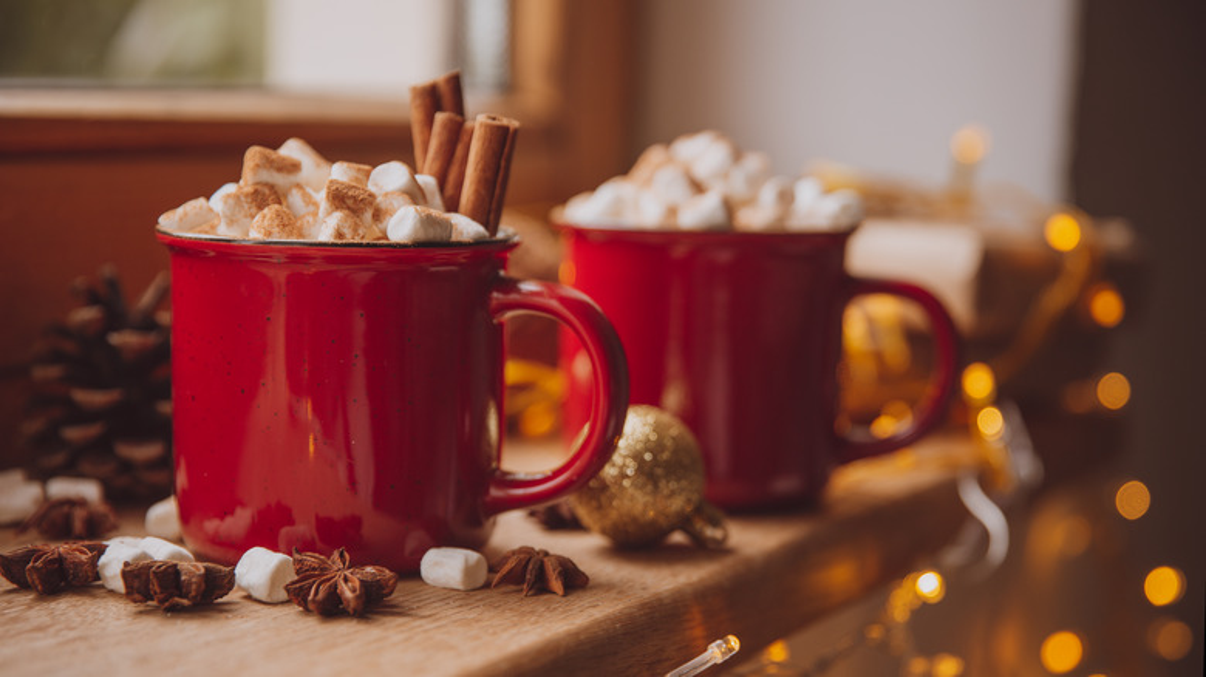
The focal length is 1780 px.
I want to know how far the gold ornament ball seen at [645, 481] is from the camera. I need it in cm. About 47.2 cm.
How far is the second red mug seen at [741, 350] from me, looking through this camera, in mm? About 517 mm.
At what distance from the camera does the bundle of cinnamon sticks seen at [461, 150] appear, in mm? About 469 mm.
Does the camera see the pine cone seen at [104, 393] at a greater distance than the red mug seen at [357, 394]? Yes.
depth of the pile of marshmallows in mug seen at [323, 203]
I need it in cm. About 43.2 cm.
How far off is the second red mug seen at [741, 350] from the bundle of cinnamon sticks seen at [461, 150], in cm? About 10.5 cm.
